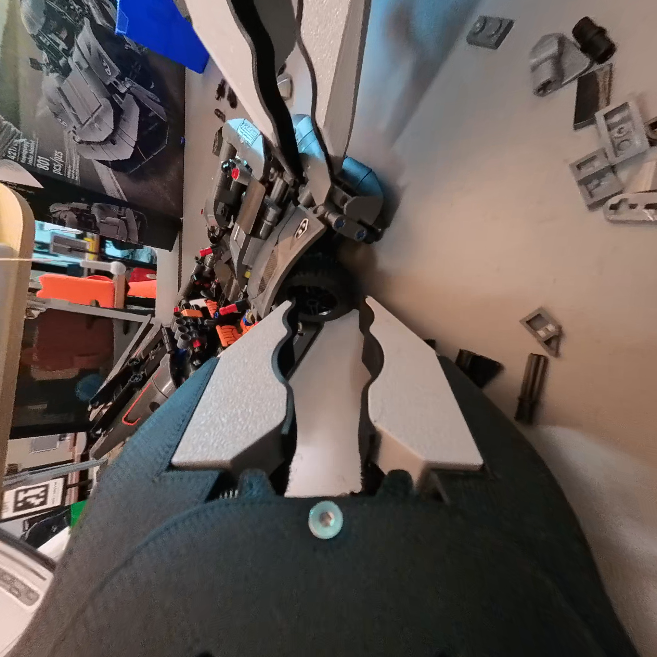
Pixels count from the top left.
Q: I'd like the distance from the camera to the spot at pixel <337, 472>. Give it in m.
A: about 0.160 m
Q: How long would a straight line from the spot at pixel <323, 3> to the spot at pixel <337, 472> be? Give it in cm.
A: about 20.2 cm
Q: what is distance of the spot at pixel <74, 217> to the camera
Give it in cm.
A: about 38.2 cm
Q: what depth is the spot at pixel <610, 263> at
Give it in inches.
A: about 3.3 in
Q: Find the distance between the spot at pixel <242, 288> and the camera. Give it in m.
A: about 0.159 m
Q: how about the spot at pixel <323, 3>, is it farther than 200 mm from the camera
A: nope
